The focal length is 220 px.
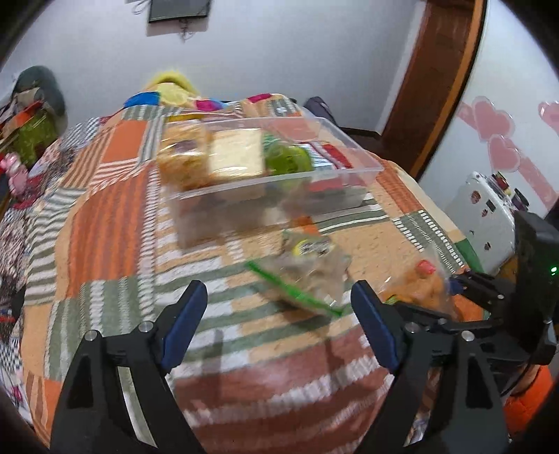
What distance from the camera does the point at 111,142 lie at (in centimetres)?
42.9

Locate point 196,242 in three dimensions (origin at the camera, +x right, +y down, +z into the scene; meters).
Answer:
(-0.093, 0.018, 0.224)

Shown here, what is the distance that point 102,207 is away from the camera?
0.785ft

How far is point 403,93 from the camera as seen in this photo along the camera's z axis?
5.316 feet

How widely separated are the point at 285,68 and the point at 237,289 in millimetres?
1696

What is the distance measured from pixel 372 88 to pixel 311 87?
2.293ft

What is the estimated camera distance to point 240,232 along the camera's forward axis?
240 millimetres

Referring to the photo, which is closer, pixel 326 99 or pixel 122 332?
pixel 122 332

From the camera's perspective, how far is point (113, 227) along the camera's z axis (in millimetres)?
224

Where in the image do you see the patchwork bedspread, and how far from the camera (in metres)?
(105,210), 0.237 metres

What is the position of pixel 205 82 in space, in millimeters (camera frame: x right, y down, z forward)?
(-531, -1015, 1211)

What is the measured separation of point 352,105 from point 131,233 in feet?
7.028

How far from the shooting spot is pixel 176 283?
19.1 cm

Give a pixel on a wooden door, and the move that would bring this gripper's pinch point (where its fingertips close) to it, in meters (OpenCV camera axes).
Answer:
(436, 84), offset (1.416, -1.323, 1.102)

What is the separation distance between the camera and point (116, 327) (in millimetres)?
151

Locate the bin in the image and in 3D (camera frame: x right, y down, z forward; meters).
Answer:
(266, 168), at (-0.014, -0.057, 0.205)

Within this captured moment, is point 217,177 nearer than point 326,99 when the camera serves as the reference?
Yes

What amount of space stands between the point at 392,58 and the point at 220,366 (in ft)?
8.053

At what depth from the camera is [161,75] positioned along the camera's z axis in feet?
3.335

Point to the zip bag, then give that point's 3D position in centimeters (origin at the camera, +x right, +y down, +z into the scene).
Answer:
[307,276], at (2.1, 3.9, 16.3)

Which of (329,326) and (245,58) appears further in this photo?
(245,58)
